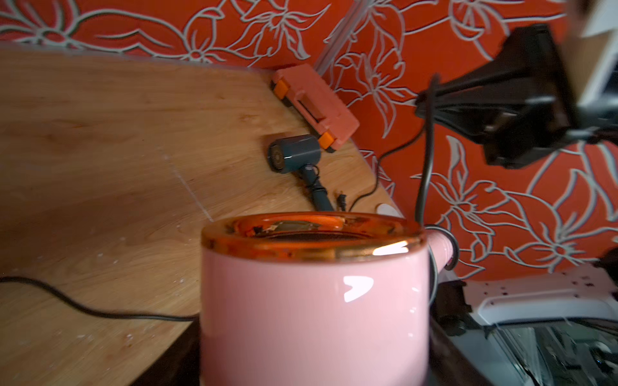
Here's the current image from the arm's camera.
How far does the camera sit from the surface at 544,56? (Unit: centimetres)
17.4 centimetres
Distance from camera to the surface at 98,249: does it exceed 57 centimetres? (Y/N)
N
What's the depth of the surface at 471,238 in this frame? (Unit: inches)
27.4 inches
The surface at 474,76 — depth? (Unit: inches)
7.3 inches
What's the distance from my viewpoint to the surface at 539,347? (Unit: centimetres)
86.7 centimetres
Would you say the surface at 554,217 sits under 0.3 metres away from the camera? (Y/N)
N
